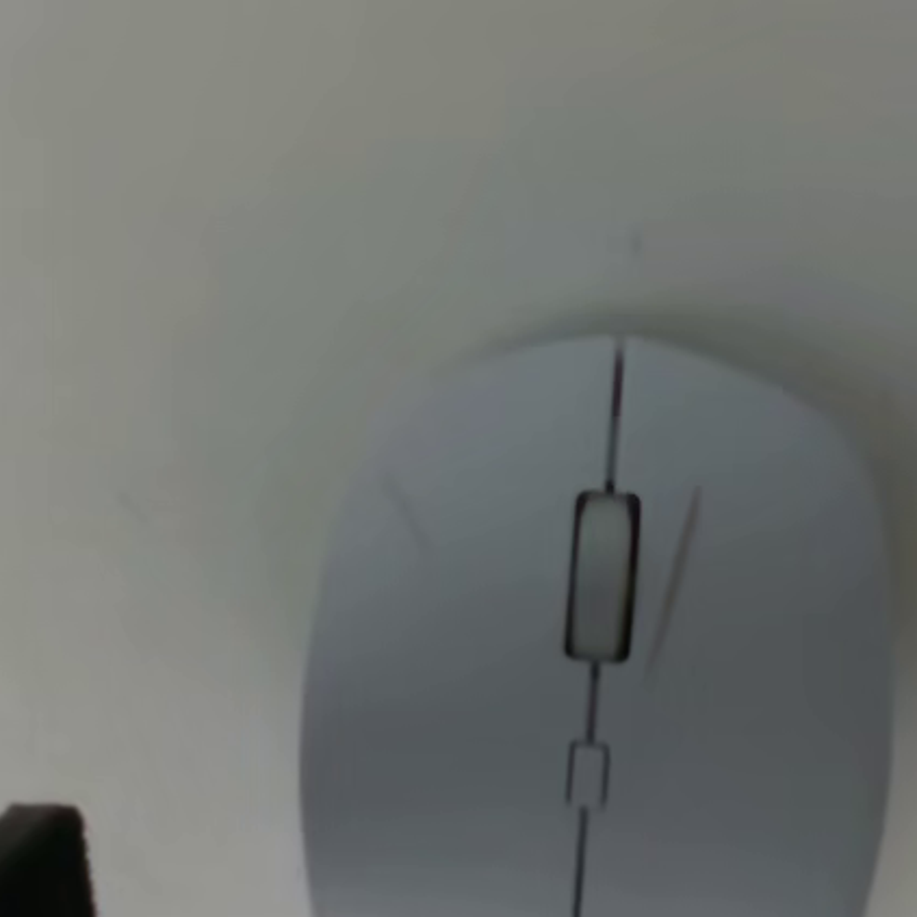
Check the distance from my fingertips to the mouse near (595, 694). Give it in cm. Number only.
1.7
